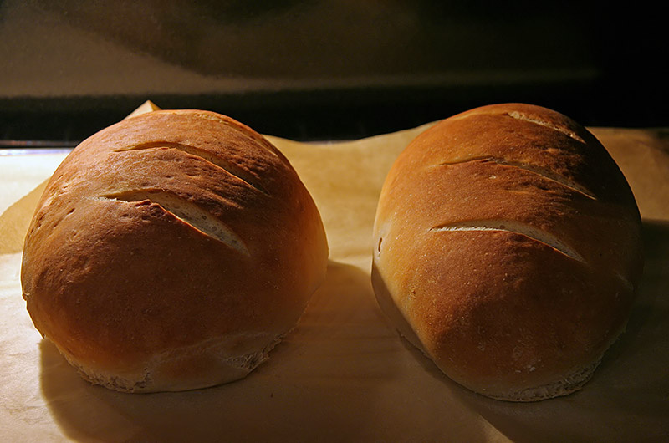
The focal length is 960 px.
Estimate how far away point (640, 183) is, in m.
0.670
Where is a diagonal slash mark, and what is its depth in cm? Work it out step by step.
Location: (528, 169)
Endpoints: (439, 164), (596, 197)
Size in the image = sqrt((596 - 439)^2 + (197 - 164)^2) = 160 px
True size ≈ 8.8 cm
Depth = focal length * true size / size in the image = 960 * 8.8 / 160 = 52.8 cm
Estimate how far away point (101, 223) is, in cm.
49.3
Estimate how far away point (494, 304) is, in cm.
48.1
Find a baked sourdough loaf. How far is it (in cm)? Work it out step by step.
Location: (171, 253)
Endpoints: (31, 313), (307, 193)
Size in the image = sqrt((307 - 31)^2 + (313 - 193)^2) = 301 px
True size ≈ 15.7 cm
Depth = focal length * true size / size in the image = 960 * 15.7 / 301 = 50.1 cm
